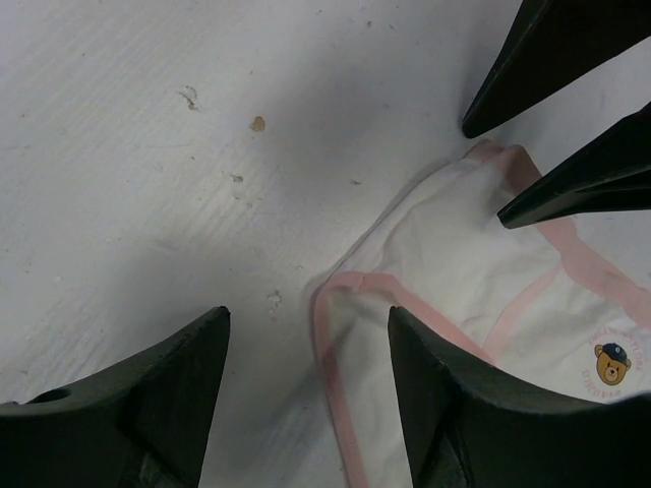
Looking at this photo's reflection in a mirror, which side of the picture is the fabric at column 527, row 299 on, left or right?
[A] left
[B] right
A
If a marble started at the fabric at column 527, row 299 and rolled straight toward the right edge of the photo, would it cross the photo's centre line?
[A] no
[B] yes
A
